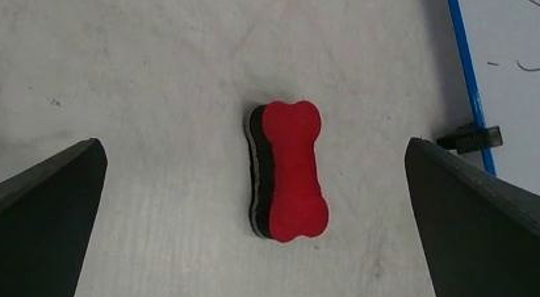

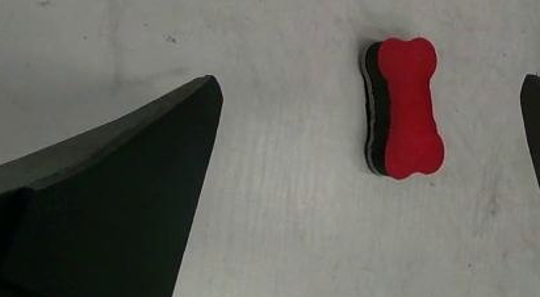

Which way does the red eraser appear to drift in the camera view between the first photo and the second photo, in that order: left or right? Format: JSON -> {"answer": "right"}
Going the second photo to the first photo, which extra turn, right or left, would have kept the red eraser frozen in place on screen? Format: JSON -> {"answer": "left"}
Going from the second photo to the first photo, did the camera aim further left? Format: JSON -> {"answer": "no"}
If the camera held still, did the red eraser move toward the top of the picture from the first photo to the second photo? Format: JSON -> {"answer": "yes"}
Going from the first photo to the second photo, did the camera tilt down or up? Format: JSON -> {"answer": "down"}
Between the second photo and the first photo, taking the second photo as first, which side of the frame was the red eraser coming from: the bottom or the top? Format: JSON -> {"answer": "the top"}
